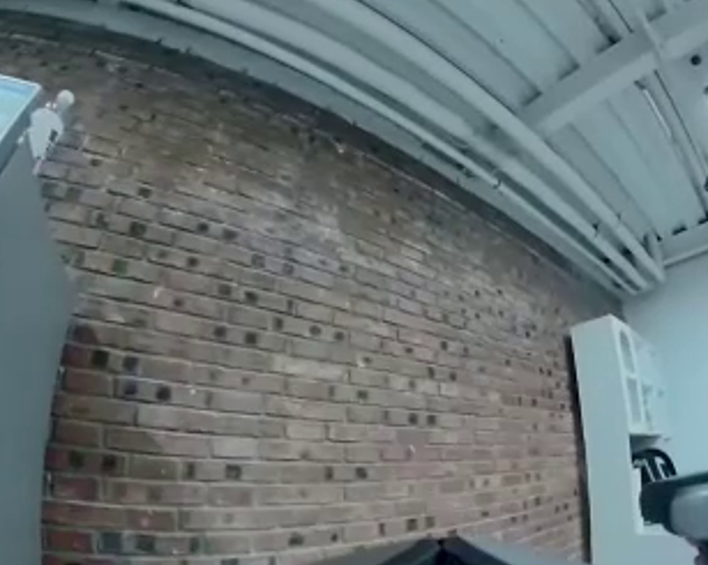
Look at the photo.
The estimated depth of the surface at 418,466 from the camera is 98.6 cm.
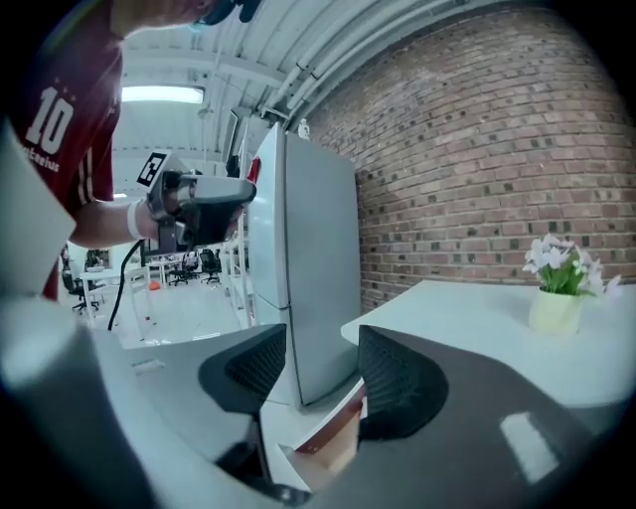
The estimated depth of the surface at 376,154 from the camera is 81.9 cm.
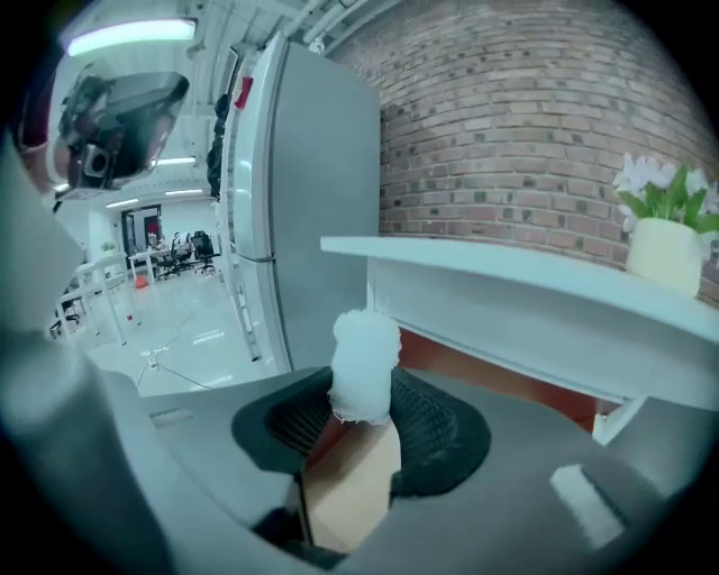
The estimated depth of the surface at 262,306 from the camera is 46.6 cm.
